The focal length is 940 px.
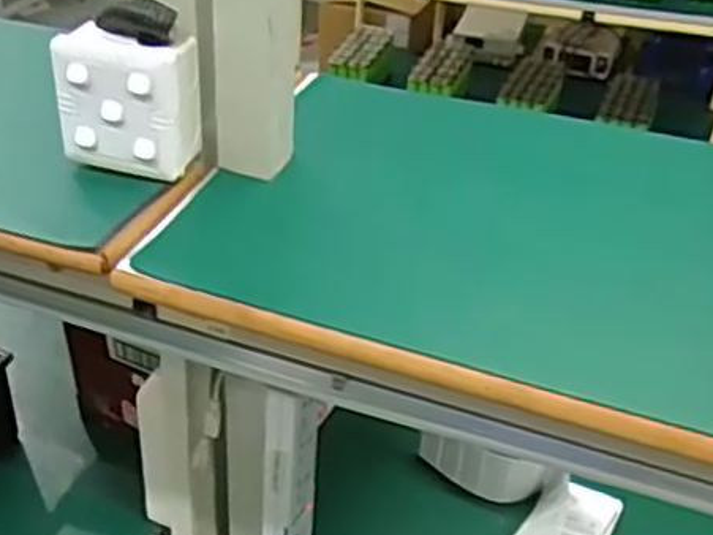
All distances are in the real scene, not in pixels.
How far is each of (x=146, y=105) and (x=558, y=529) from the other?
59.1 cm

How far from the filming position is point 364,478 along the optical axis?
1.04 m

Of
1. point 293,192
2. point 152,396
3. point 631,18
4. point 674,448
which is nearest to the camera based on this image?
point 674,448

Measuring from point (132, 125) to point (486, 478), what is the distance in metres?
0.58

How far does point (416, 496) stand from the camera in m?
1.03

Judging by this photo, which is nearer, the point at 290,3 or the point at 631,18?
the point at 290,3

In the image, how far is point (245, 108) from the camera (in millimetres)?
616

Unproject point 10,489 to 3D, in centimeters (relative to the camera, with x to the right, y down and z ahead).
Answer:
(-37.8, 24.3, 98.6)

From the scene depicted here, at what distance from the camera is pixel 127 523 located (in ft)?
3.16

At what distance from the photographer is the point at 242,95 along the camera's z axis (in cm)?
61.2

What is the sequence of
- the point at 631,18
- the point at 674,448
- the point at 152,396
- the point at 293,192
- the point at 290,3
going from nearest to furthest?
the point at 674,448
the point at 290,3
the point at 293,192
the point at 152,396
the point at 631,18

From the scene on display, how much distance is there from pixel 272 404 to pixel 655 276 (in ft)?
1.01

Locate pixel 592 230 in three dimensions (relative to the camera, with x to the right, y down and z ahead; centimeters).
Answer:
(15.4, -2.4, 64.7)

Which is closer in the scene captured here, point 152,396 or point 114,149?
point 114,149

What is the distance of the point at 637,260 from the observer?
0.64 metres

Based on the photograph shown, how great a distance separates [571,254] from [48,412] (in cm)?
73.4

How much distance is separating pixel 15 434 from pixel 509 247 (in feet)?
2.21

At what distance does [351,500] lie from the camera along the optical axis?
3.322 feet

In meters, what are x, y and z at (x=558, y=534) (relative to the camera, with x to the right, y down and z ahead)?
(0.193, 0.257, 0.925)

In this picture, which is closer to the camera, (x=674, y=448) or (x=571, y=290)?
(x=674, y=448)

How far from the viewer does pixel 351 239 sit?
2.037 feet

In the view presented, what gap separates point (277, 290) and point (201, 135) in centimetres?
13.1

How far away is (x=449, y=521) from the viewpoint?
1.01 metres
